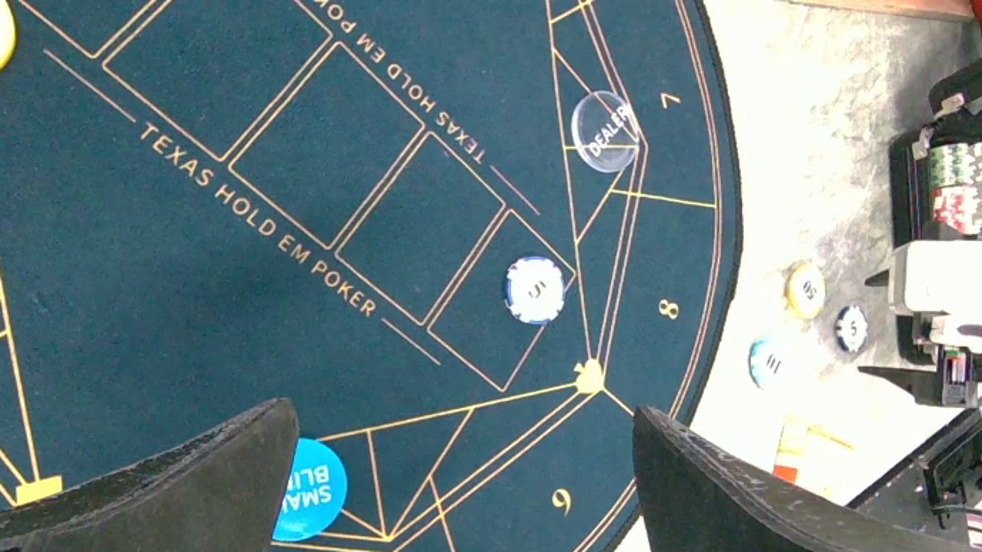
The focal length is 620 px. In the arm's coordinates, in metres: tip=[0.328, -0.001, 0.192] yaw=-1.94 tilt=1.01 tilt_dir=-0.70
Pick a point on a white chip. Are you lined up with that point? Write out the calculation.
White chip: pixel (531, 277)
Going straight down, the gripper lands at: (310, 393)
Gap right in the picture ≈ 0.124 m
Gap up in the picture ≈ 0.066 m
Picture right, in the arm's axes = (cos(yaw), sin(yaw)) = (cos(-1.94), sin(-1.94)) = (-0.361, -0.933)
Picture up, in the arm's axes = (-sin(yaw), cos(yaw)) = (0.933, -0.361)
Move = gap right · picture right + gap up · picture up = 0.124 · (-0.361, -0.933) + 0.066 · (0.933, -0.361) = (0.017, -0.140) m
New position = tip + move = (0.328, -0.001) + (0.017, -0.140) = (0.345, -0.141) m
Distance to move = √(0.017² + (-0.140)²) = 0.141 m
Lined up (within 0.02 m)? 0.141 ≥ 0.02, so no
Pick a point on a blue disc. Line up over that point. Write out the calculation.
Blue disc: pixel (317, 485)
Going straight down, the gripper lands at: (310, 393)
Gap right in the picture ≈ 0.004 m
Gap up in the picture ≈ -0.046 m
Picture right, in the arm's axes = (cos(yaw), sin(yaw)) = (cos(-1.94), sin(-1.94)) = (-0.361, -0.933)
Picture up, in the arm's axes = (-sin(yaw), cos(yaw)) = (0.933, -0.361)
Move = gap right · picture right + gap up · picture up = 0.004 · (-0.361, -0.933) + (-0.046) · (0.933, -0.361) = (-0.044, 0.013) m
New position = tip + move = (0.328, -0.001) + (-0.044, 0.013) = (0.284, 0.012) m
Distance to move = √((-0.044)² + 0.013²) = 0.046 m
Lined up to begin with (within 0.02 m)? 0.046 ≥ 0.02, so no
